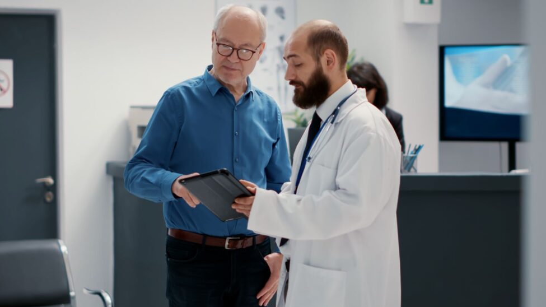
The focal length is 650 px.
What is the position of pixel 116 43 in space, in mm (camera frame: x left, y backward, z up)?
(1097, -4592, 769)

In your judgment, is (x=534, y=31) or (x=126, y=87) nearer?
(x=534, y=31)

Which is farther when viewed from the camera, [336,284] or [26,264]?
[26,264]

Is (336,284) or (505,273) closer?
(336,284)

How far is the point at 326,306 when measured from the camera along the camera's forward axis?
62.7 inches

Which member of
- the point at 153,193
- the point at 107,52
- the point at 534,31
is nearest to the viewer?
the point at 534,31

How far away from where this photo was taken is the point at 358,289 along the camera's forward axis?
159 centimetres

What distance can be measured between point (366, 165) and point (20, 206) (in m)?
3.64

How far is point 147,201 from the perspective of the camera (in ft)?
12.0

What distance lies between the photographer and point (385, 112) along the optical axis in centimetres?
429

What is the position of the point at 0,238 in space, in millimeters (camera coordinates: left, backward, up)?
(1880, -4525, -590)

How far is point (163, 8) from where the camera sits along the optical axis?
4.69m

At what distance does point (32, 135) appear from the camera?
4.58 m

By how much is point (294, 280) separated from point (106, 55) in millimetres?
3299

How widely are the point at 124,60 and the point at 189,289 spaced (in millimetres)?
3033

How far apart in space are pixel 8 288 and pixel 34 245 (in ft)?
0.68

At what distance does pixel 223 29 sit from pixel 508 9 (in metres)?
4.45

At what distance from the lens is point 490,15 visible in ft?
18.7

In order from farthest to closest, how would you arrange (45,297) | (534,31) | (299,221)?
(45,297), (299,221), (534,31)

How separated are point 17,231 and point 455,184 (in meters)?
3.17

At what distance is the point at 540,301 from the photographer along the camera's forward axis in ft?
1.66

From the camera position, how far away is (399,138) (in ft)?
13.5

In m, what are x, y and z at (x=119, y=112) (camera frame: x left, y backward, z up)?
(1.08, -4.58, 0.29)
